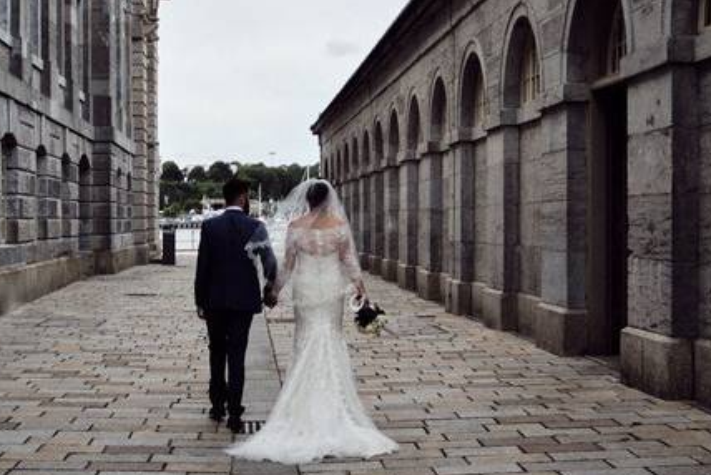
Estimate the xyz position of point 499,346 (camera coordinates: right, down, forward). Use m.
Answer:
(1.68, 1.29, 12.40)

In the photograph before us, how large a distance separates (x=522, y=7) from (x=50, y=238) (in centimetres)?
1168

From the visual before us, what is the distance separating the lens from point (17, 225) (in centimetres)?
1776

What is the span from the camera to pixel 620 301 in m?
11.7

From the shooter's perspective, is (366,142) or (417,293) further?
(366,142)

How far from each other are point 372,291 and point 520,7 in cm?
911

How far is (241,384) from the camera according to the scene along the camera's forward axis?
294 inches

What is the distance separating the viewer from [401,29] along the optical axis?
856 inches

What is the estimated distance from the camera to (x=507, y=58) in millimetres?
14241

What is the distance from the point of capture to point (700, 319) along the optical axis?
8.81 metres

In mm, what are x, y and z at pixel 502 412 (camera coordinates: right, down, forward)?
(1137, 1372, 8180)

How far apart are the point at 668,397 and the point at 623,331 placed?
1.00 m

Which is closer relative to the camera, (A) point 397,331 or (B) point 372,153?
(A) point 397,331

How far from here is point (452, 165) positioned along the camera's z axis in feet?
57.2

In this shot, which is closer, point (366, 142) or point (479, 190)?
point (479, 190)

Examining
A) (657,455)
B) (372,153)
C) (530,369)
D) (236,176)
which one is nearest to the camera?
(657,455)

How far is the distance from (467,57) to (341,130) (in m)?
20.6

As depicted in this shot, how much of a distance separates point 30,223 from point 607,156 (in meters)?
11.4

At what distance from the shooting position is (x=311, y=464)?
21.1 ft

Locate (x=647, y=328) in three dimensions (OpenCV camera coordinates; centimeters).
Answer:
(255, 80, 934)

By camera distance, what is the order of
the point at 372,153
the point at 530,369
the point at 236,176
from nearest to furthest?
1. the point at 236,176
2. the point at 530,369
3. the point at 372,153

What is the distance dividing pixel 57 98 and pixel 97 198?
601 centimetres

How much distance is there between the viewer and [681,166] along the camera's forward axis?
8.90 metres
